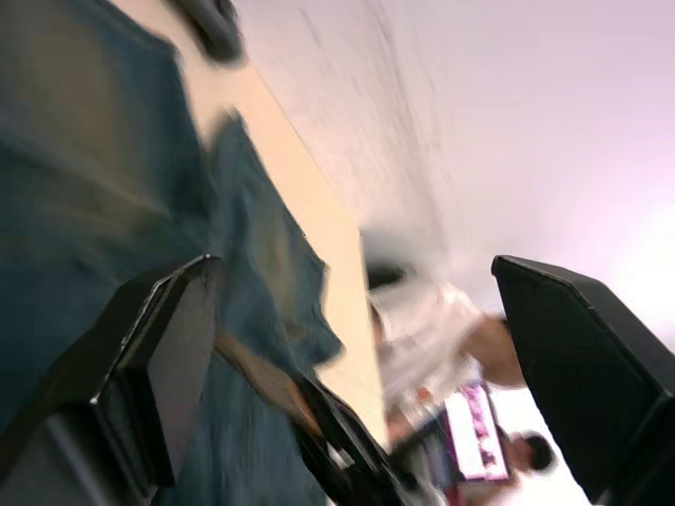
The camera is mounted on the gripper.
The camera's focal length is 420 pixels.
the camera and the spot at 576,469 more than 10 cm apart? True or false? false
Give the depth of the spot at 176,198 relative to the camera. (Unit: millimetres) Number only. 325
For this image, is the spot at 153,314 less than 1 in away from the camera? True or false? false
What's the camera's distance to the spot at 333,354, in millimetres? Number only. 588
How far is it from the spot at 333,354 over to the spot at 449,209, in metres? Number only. 0.522
